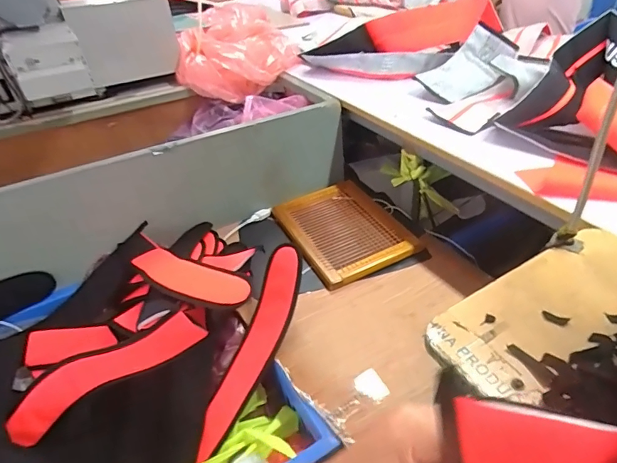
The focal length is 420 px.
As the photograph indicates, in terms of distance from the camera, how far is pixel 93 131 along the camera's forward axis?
3.747ft

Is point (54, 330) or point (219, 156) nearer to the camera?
point (54, 330)

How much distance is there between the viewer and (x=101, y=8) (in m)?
1.129

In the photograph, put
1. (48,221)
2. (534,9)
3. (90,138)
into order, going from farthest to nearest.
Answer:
(534,9) → (90,138) → (48,221)

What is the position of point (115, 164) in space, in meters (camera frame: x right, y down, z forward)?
(-0.383, -0.133, 0.877)

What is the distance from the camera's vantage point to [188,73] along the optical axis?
1199 millimetres

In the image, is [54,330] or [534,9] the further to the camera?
[534,9]

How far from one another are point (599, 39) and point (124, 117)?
120.7cm

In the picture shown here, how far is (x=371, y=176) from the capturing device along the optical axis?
124.8 cm

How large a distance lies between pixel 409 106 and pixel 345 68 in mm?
254

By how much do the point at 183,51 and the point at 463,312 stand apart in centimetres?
111.0

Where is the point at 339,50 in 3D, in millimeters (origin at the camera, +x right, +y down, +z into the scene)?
(91, -525, 1221)

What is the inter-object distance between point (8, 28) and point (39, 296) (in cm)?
66.1

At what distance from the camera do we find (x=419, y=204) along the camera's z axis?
1011mm

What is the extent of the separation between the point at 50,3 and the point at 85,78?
330 mm

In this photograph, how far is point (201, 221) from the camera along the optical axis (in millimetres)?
1032

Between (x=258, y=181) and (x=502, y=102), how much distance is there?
59.0 cm

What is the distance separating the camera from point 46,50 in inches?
35.96

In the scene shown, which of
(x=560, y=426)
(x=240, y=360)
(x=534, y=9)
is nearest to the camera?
(x=560, y=426)

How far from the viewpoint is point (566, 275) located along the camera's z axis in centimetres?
51.5

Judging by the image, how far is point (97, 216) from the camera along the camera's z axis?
3.001 feet

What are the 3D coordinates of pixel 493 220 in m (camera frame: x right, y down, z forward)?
(0.430, -0.026, 0.948)

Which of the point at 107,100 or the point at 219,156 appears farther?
the point at 107,100
